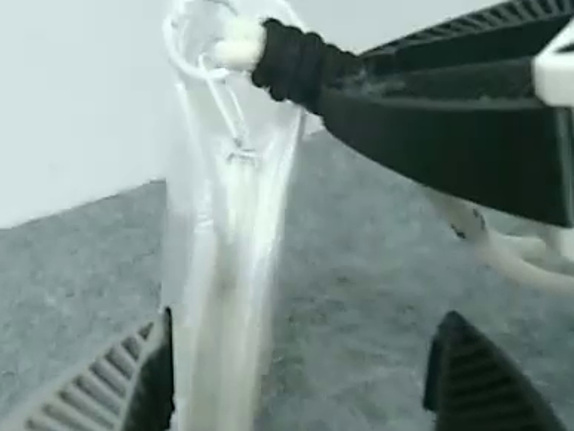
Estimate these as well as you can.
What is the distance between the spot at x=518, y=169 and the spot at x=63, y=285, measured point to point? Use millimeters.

381 mm

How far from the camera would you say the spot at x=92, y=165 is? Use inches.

20.8 in

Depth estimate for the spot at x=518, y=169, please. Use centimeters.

11.7 cm

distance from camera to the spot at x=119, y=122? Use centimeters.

52.2 cm

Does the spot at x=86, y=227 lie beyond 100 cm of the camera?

Nope

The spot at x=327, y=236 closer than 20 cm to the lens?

Nope

